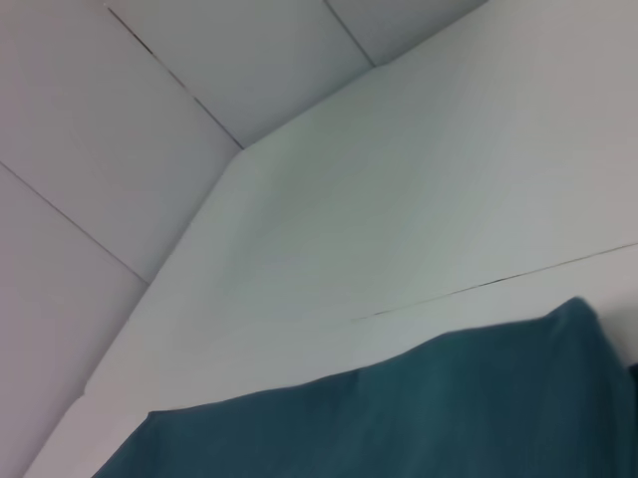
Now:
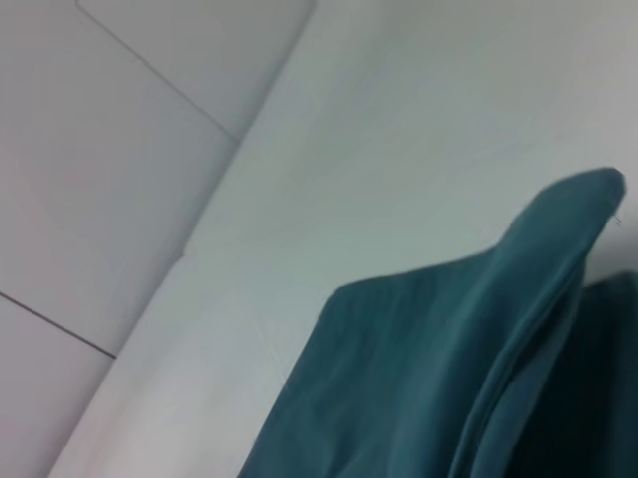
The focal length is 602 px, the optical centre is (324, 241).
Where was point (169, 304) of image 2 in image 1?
[65, 443]
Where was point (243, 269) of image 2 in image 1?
[136, 409]
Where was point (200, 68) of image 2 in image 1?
[115, 218]
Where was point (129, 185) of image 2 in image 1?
[35, 326]
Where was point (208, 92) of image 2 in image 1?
[121, 239]
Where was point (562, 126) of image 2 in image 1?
[382, 301]
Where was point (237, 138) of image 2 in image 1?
[146, 280]
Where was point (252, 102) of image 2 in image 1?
[163, 247]
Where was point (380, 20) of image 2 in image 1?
[273, 188]
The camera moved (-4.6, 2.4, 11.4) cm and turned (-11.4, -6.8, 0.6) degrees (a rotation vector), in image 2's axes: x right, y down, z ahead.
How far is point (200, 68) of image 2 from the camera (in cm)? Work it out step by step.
Match in image 1: (115, 218)
Lens distortion: small
Without the rotation = (115, 218) rotated by (11.4, 6.8, -0.6) degrees = (187, 100)
Parallax in y = 100 - 68 = 32 px
Pixels from centre = 100 - 241 = -141 px
Depth = (focal length * move down - pixels from centre * move ahead) / parallax = (602 * 2.4 - (-141) * 11.4) / 32 = (1444.8 - (-1607.4)) / 32 = 3052.2 / 32 = 95.4 cm
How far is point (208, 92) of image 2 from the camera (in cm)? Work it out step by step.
Match in image 1: (121, 239)
Lens distortion: small
Without the rotation = (121, 239) rotated by (11.4, 6.8, -0.6) degrees = (194, 121)
Parallax in y = 121 - 92 = 29 px
Pixels from centre = 121 - 241 = -120 px
Depth = (focal length * move down - pixels from centre * move ahead) / parallax = (602 * 2.4 - (-120) * 11.4) / 29 = (1444.8 - (-1368)) / 29 = 2812.8 / 29 = 97.0 cm
